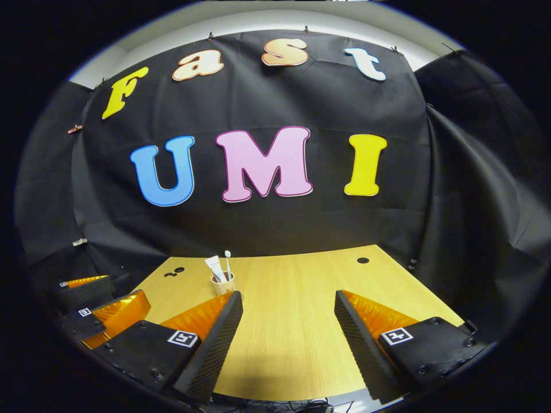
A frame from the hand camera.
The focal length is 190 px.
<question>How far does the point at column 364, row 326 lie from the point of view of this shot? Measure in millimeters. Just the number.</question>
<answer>75</answer>
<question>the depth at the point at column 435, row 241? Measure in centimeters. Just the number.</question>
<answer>56.5</answer>
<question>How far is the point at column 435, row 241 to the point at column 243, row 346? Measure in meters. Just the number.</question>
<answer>0.848</answer>
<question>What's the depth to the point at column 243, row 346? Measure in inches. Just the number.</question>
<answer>13.2</answer>
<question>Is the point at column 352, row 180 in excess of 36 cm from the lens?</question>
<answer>Yes</answer>
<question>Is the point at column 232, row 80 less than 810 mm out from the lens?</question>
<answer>Yes</answer>
